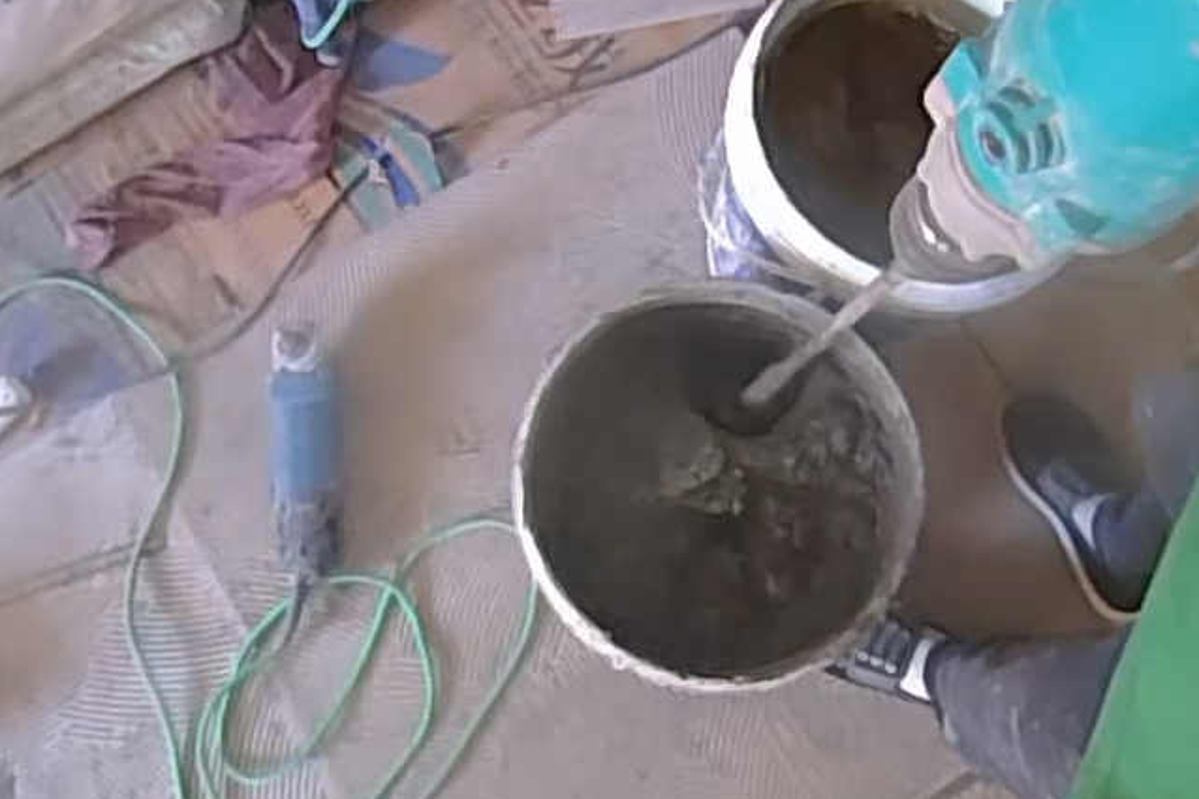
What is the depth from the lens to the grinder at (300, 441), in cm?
124.9
